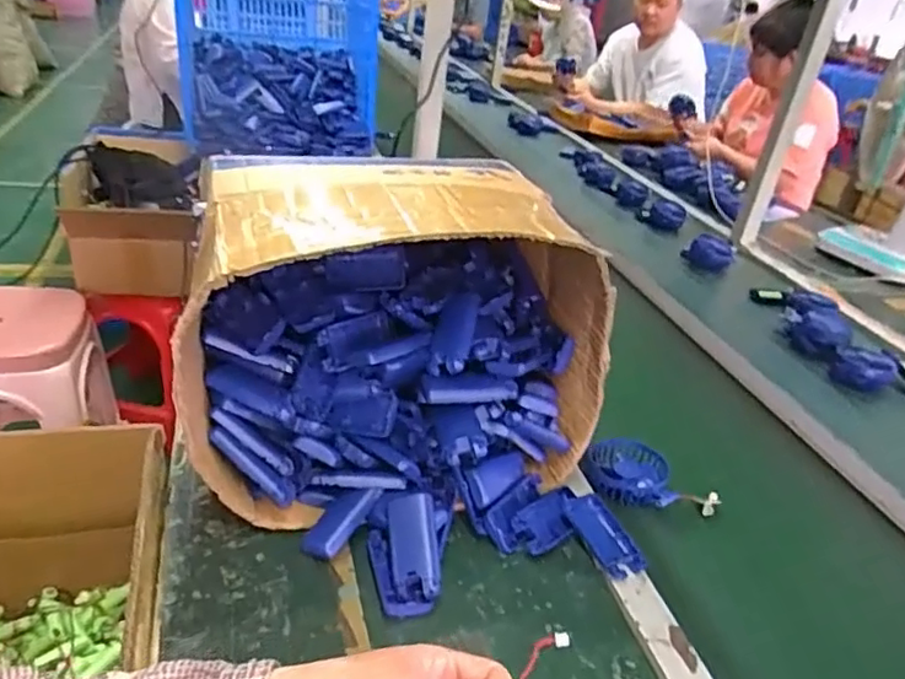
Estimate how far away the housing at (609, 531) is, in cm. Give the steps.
Edges: (569, 493), (630, 576)
Actual span: about 10.4 cm
Span in pixels = sqrt((630 - 569)^2 + (576 - 493)^2) = 103 px
Focal length: about 700 px
Distance = focal length * actual span / span in pixels = 700 * 10.4 / 103 = 70.7 cm
